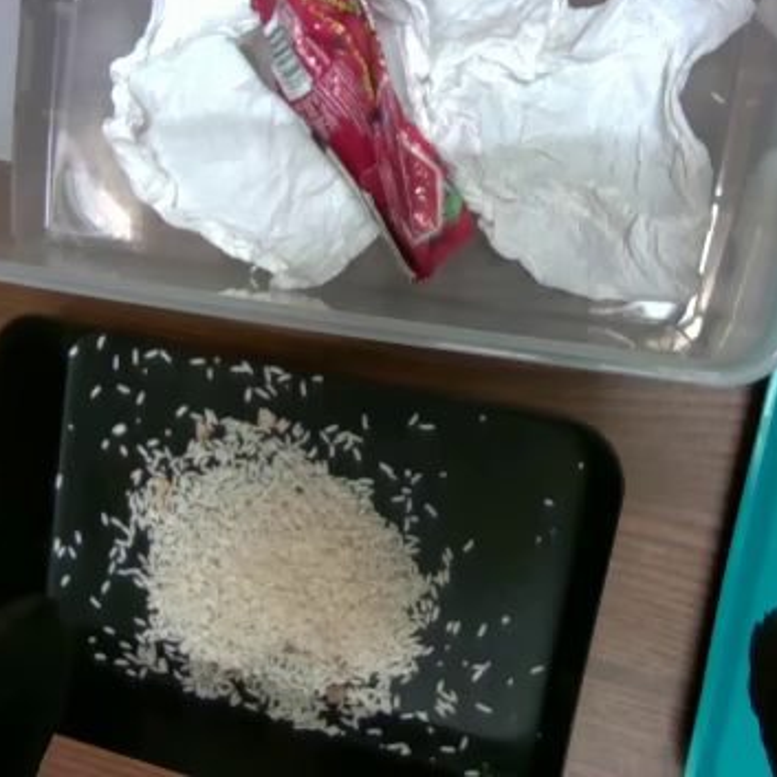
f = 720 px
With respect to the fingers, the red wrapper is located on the left.
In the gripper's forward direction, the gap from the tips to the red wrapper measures 22.6 cm.
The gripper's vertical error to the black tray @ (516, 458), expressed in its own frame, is 9.0 cm down.
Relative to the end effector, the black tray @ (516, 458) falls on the right.
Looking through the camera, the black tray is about 30.2 cm away.
